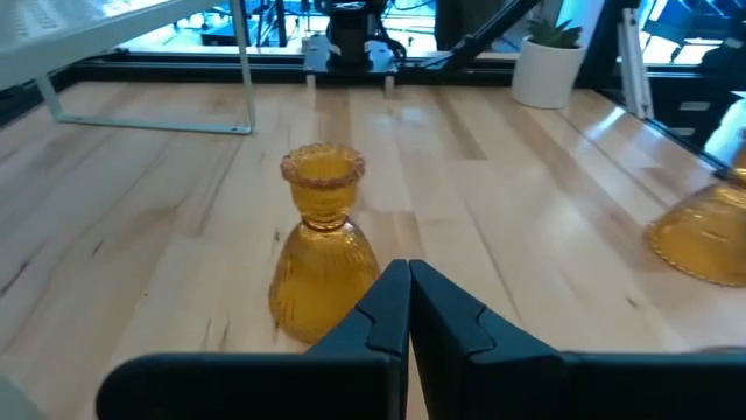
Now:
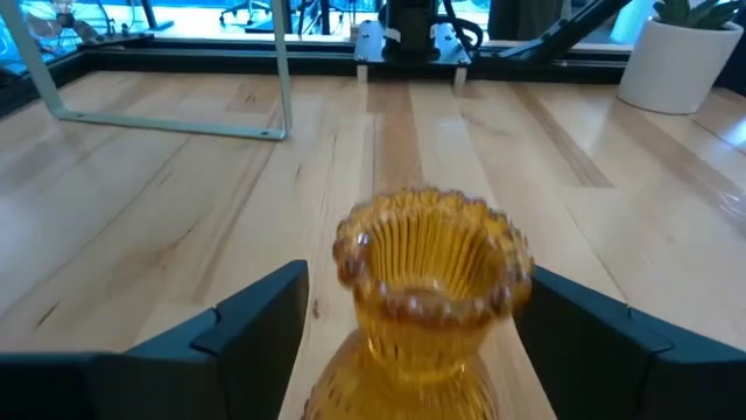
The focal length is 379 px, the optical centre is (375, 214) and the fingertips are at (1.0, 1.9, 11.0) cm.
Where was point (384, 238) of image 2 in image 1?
[305, 165]
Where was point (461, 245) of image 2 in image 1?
[341, 165]
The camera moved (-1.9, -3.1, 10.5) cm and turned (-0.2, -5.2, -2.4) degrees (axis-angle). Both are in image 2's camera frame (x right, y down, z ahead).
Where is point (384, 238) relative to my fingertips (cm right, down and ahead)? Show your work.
Match in image 1: (305, 165)
Lens distortion: small
Corrected for the turn = (305, 165) rotated by (0.2, 5.2, 2.4) degrees = (342, 162)
Disparity in y = 162 − 238 = -76 px
Pixels from centre = 162 − 214 = -52 px
Depth = (focal length × move down − pixels from centre × move ahead) ÷ disparity = (379 × (-3.1) − (-52) × 10.5) ÷ (-76) = (-1174.9 − (-546)) ÷ (-76) = -628.9 ÷ (-76) = 8.3 cm
Right of the camera = (x − centre x) × depth ÷ focal length = (384 − 375) × 8.3 ÷ 379 = 0.2 cm
Down from the camera = (y − centre y) × depth ÷ focal length = (238 − 214) × 8.3 ÷ 379 = 0.5 cm
Offset = (right, down, depth) − fingertips = (0.2, 0.5, 8.3) − (1.0, 1.9, 11.0) = (-0.8, -1.4, -2.7) cm
Between the fingers? no
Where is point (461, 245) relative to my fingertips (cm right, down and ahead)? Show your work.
Match in image 1: (341, 165)
Lens distortion: small
Corrected for the turn = (341, 165) rotated by (0.2, 5.2, 2.4) degrees = (378, 163)
Disparity in x = 378 − 461 = -83 px
Pixels from centre = 378 − 375 = 3 px
Depth = (focal length × move right − pixels from centre × move ahead) ÷ disparity = (379 × (-1.9) − 3 × 10.5) ÷ (-83) = (-720.1 − 31.5) ÷ (-83) = -751.6 ÷ (-83) = 9.1 cm
Right of the camera = (x − centre x) × depth ÷ focal length = (461 − 375) × 9.1 ÷ 379 = 2.1 cm
Down from the camera = (y − centre y) × depth ÷ focal length = (245 − 214) × 9.1 ÷ 379 = 0.7 cm
Offset = (right, down, depth) − fingertips = (2.1, 0.7, 9.1) − (1.0, 1.9, 11.0) = (1.1, -1.2, -1.9) cm
Between the fingers? maybe
